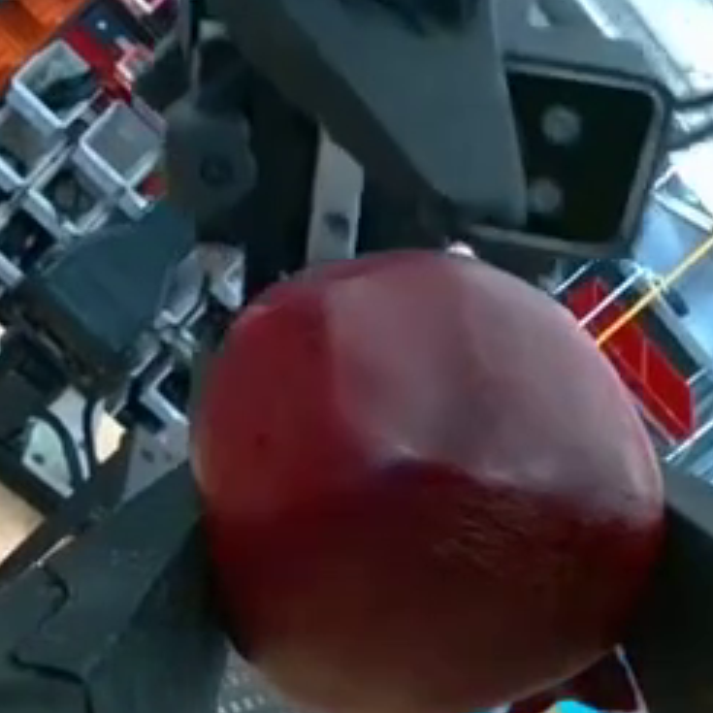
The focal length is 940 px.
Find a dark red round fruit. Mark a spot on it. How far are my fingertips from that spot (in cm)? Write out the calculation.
Where the fingertips would meet: at (412, 482), depth ≈ 10.9 cm
Dark red round fruit: at (429, 472), depth ≈ 7.6 cm
Ahead = object depth - fingertip depth = 7.6 - 10.9 = -3.3 cm
Right of the fingertips ≈ -0.2 cm
Down from the fingertips ≈ -0.6 cm
Straight-line distance = sqrt(ahead^2 + right^2 + down^2) = sqrt((-3.3)^2 + (-0.2)^2 + (-0.6)^2) = 3.4 cm
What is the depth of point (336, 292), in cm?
8.8
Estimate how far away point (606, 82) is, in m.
0.215
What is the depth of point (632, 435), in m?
0.087
